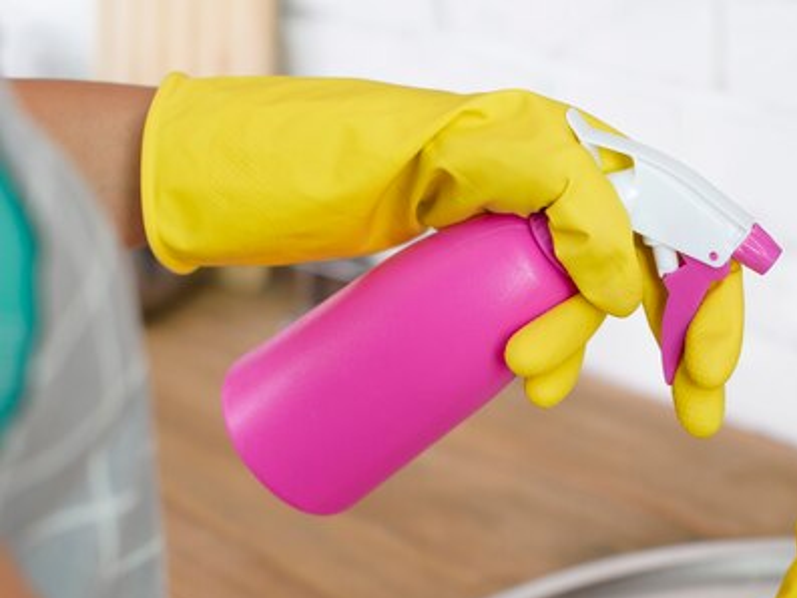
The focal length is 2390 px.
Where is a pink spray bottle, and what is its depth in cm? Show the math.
Location: (456, 330)
Edges: (235, 446), (717, 193)
Apparent size = sqrt((717 - 235)^2 + (446 - 193)^2) = 544 px
True size: about 24.6 cm
Depth = focal length * true size / apparent size = 2390 * 24.6 / 544 = 108.1 cm
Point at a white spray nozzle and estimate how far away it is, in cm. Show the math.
Location: (669, 201)
Edges: (569, 117), (731, 255)
Apparent size = sqrt((731 - 569)^2 + (255 - 117)^2) = 213 px
True size: about 9.5 cm
Depth = focal length * true size / apparent size = 2390 * 9.5 / 213 = 106.6 cm
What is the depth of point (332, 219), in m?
1.120
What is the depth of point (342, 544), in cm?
140.8
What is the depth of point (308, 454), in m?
1.091
